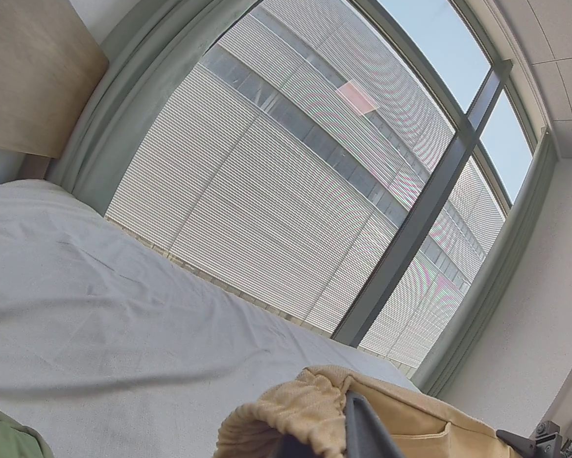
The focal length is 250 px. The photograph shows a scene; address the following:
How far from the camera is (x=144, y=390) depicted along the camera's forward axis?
315 mm

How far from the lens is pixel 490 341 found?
146.1 cm

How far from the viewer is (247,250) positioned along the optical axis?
119.3 centimetres

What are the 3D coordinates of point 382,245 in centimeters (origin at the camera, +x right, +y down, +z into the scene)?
(57.0, 9.0, 143.8)

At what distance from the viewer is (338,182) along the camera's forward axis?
129.3 cm

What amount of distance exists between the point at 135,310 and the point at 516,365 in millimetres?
2245

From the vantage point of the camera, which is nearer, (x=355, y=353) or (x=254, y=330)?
(x=254, y=330)

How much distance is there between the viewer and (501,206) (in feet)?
5.591

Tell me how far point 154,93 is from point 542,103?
2.738 metres

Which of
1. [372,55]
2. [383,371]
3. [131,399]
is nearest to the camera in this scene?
[131,399]

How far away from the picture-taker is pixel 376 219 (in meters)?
1.399

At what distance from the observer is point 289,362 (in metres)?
0.699

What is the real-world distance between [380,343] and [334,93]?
1.470m

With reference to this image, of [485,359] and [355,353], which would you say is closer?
[355,353]

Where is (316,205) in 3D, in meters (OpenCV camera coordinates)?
(0.148, -0.120, 1.269)

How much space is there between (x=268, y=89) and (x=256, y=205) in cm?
54.3

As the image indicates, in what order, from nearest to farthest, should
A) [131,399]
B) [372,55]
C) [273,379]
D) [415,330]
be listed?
[131,399] < [273,379] < [372,55] < [415,330]

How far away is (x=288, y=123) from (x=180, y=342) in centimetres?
102.5

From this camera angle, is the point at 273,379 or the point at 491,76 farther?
the point at 491,76

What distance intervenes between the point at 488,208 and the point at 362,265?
1254mm

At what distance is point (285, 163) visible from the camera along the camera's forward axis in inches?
47.05

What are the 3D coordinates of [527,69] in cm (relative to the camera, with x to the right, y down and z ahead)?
(182.1, -137.7, 129.5)

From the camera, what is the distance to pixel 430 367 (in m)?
1.457
